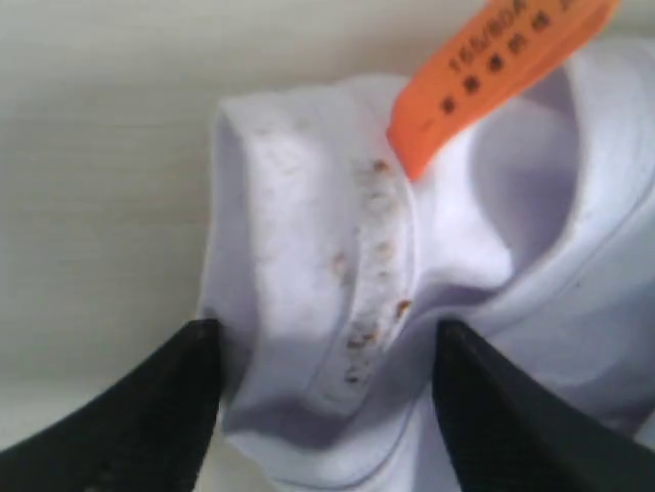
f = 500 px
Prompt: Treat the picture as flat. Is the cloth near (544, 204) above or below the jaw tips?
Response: The cloth near (544, 204) appears above the jaw tips in the picture.

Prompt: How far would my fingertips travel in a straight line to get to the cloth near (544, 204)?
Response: My estimate: 59 mm.

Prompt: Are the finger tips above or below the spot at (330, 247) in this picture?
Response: The finger tips appear below the spot at (330, 247) in the picture.

